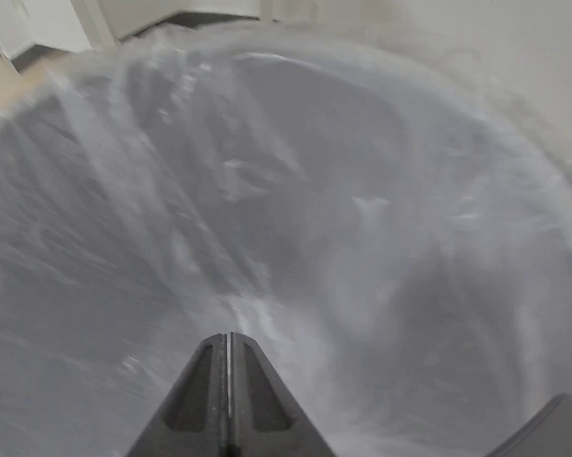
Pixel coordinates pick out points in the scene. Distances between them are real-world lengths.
distance from the point at (144, 9) to the point at (362, 25) is roughly 20 inches
Looking through the camera, the point at (332, 17) is about 14 inches away.
When the point at (144, 9) and the point at (392, 15) are compared by camera distance, the farther is the point at (144, 9).
The point at (362, 25) has a depth from the camera of 14 inches.
Measured from the camera, the point at (100, 23) is 11 inches away.
